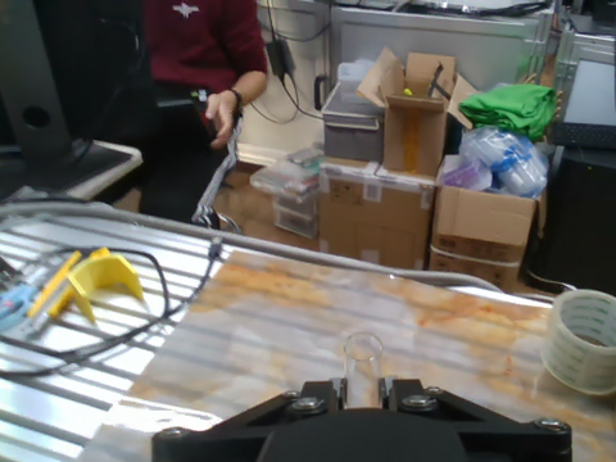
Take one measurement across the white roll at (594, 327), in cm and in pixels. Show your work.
Physical size ≈ 10.8 cm
Opposite edges: (578, 389), (604, 294)
Size in pixels = √((604 − 578)² + (389 − 294)²) = 98 px
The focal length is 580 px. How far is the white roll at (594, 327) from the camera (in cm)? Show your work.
Distance from the camera = focal length × physical size ÷ size in pixels = 580 × 10.8 ÷ 98 = 63.9 cm
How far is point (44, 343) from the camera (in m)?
0.624
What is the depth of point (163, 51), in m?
1.587
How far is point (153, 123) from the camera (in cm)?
116.3
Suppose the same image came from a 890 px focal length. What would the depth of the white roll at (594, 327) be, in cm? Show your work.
Distance from the camera = focal length × physical size ÷ size in pixels = 890 × 10.8 ÷ 98 = 98.1 cm
